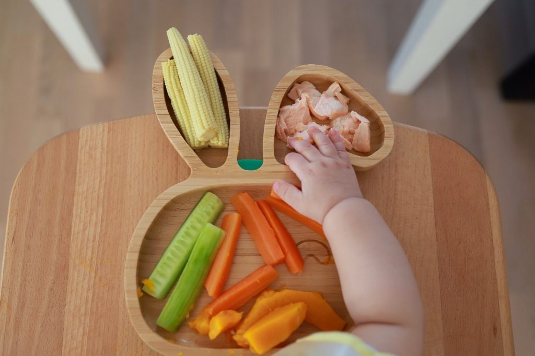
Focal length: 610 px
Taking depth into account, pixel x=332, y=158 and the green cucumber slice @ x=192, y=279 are 5.1 inches apart.
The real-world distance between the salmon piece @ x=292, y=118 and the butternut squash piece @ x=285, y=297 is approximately 5.1 inches.
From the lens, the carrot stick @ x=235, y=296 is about 16.3 inches away.
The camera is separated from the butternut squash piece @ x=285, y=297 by 16.3 inches.
